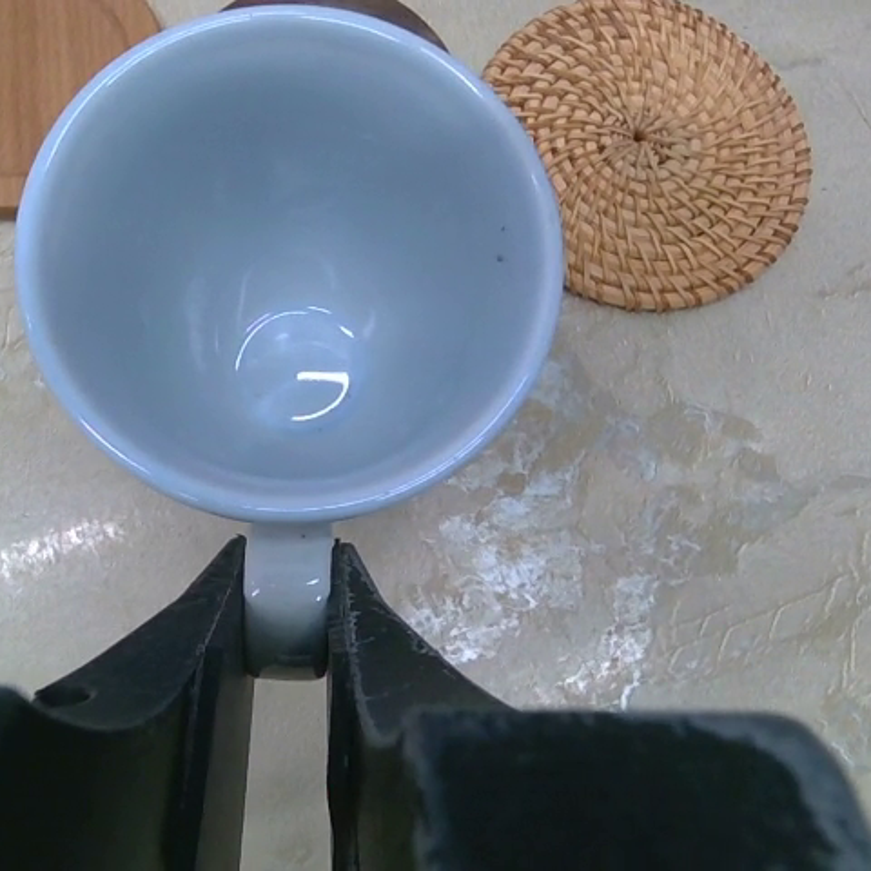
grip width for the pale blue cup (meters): 0.083
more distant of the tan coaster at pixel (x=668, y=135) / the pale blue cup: tan coaster
